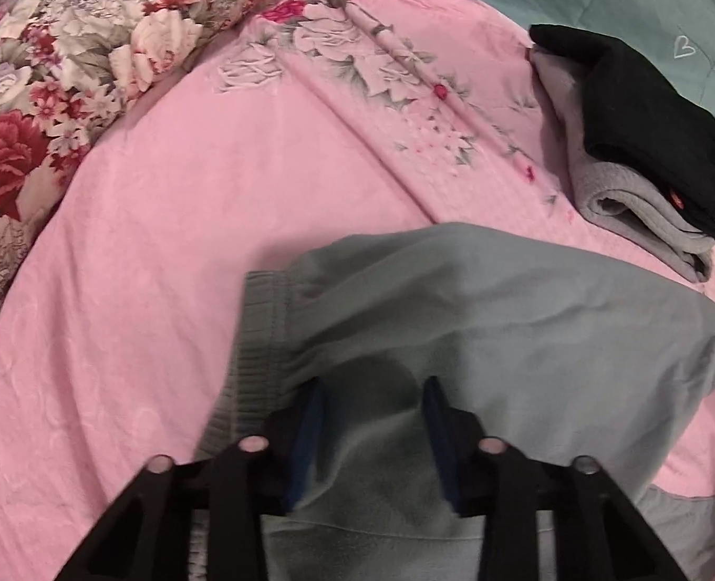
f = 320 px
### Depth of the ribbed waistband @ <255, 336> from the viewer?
11.9 centimetres.

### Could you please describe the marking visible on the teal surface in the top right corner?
It has a small white outline of a heart.

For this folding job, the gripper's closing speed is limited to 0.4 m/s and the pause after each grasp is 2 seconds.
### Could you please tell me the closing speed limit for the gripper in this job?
0.4 m/s

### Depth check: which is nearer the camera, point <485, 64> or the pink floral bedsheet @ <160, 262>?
The pink floral bedsheet @ <160, 262>.

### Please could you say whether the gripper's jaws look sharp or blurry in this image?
Somewhat blurry

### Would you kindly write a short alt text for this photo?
A gripper reaches over a grey garment spread on a pink floral sheet, with folded black and grey fabric nearby.

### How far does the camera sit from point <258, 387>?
11.2 centimetres.

